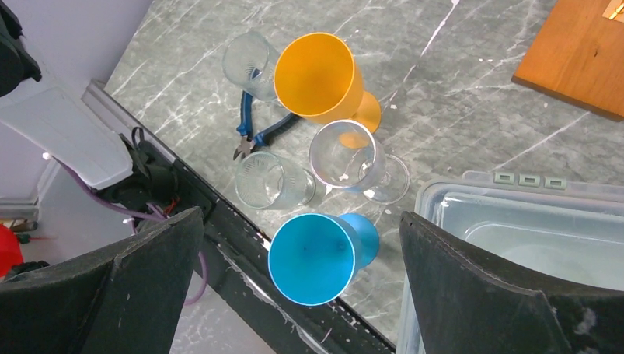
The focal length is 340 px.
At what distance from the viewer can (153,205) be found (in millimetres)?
535

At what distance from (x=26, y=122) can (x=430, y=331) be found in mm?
370

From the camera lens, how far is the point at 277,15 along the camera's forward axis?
21.25 inches

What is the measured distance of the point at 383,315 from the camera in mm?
439

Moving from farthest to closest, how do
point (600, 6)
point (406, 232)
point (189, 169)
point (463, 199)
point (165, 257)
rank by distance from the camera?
point (189, 169)
point (600, 6)
point (463, 199)
point (406, 232)
point (165, 257)

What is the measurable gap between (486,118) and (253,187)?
11.89 inches

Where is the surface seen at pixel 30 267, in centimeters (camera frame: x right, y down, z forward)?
(-51.6, 16.5, 61.2)

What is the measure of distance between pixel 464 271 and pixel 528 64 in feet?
1.32

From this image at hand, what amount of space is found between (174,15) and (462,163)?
1.845ft

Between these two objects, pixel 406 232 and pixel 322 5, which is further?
pixel 322 5

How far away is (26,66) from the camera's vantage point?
26.0 cm

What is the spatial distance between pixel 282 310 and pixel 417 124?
321 mm

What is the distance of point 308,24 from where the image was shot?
0.52 m

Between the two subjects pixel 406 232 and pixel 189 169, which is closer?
pixel 406 232

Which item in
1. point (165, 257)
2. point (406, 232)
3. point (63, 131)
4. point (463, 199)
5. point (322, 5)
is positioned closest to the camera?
point (165, 257)

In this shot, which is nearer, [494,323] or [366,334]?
[494,323]

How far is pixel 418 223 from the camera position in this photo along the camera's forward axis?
12.4 cm

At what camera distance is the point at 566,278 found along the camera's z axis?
14.57 inches

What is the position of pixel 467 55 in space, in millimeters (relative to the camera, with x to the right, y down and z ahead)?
(201, -157, 432)

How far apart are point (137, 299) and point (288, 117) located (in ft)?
1.37

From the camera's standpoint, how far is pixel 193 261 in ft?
0.46

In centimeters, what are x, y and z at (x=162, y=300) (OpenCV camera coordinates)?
(-4.9, 4.1, 11.0)

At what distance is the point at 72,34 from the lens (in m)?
0.59
